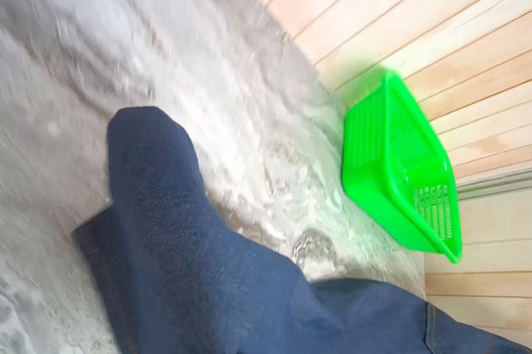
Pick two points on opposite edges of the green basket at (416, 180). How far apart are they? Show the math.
True span ≈ 33.1 cm
Edge pixels: (356, 105), (447, 257)
Span in the image = √((447 - 356)² + (257 - 105)²) = 177 px
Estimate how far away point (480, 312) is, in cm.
68.2
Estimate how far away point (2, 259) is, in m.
0.20
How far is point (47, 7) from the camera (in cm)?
25.4
